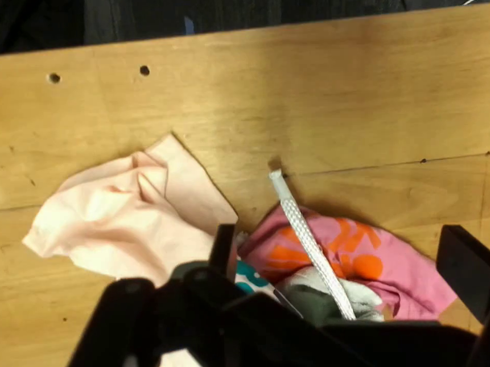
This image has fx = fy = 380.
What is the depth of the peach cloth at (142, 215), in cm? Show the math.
Real size ≈ 14.5 cm
Endpoints: (69, 257), (209, 178)
Apparent size = √((209 − 69)² + (257 − 178)²) = 161 px
Distance = focal length × real size / apparent size = 380 × 14.5 / 161 = 34.2 cm
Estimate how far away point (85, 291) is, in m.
0.413
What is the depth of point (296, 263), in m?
0.381
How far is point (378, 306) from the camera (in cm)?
40.3
